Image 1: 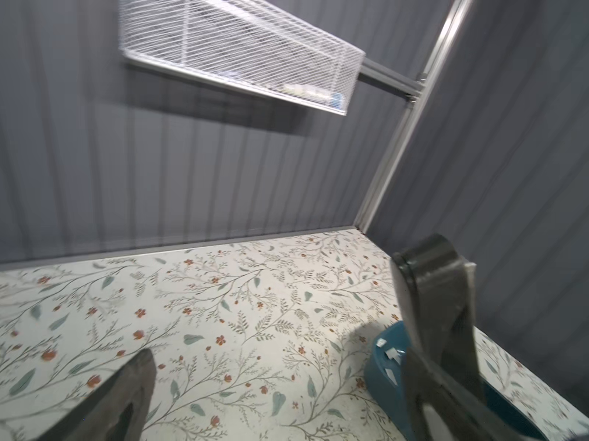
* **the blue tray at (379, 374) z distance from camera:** 38 centimeters
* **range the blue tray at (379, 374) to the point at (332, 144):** 54 centimeters
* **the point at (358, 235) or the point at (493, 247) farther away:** The point at (358, 235)
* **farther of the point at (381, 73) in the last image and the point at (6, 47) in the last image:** The point at (381, 73) in the last image
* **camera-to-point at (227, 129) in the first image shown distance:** 53 centimeters
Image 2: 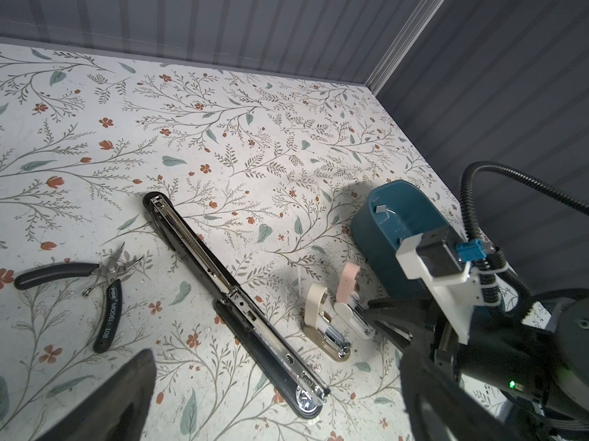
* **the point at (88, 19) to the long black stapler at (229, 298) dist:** 48 centimeters
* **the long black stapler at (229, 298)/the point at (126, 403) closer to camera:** The point at (126, 403)
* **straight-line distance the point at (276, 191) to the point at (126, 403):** 34 centimeters
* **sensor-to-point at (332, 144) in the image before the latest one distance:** 72 centimeters
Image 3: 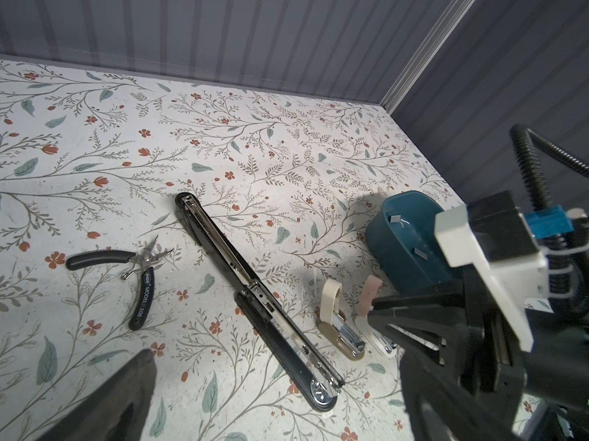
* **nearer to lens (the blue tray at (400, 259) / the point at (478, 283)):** The point at (478, 283)
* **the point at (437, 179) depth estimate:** 69 centimeters
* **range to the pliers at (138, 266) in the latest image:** 27 centimeters
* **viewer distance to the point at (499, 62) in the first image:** 65 centimeters
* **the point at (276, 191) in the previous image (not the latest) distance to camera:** 40 centimeters
